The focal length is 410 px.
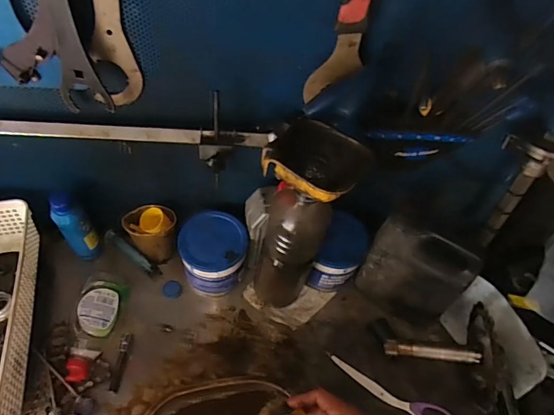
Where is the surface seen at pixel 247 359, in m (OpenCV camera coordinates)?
(-0.047, 0.228, 0.614)

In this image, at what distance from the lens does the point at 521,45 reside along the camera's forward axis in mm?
361

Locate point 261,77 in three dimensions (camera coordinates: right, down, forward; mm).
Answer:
(-20, -154, 494)

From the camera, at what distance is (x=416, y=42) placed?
432mm

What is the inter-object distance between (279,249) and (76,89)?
31.6 centimetres

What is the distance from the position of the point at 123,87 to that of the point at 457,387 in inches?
23.53

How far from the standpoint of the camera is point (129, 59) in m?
0.462

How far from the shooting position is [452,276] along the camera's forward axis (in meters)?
0.559

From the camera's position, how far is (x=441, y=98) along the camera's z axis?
46.3 cm

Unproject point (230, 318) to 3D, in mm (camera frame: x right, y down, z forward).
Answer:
(-75, 175, 643)

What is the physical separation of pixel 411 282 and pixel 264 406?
0.864ft

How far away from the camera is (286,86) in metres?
0.497

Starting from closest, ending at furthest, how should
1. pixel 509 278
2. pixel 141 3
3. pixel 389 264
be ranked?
pixel 141 3 → pixel 389 264 → pixel 509 278

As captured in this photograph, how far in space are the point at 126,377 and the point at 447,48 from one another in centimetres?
56.7

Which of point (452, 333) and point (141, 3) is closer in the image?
point (141, 3)

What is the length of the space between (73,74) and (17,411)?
410 mm

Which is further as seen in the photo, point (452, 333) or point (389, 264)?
point (452, 333)

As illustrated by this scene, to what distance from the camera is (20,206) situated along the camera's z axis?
23.56 inches

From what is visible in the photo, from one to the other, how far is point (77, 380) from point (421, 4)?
1.985 ft

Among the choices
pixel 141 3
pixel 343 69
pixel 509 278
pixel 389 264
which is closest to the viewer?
pixel 141 3

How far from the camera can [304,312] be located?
66.1 centimetres

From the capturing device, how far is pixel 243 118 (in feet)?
1.692

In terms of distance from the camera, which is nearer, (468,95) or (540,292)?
(468,95)
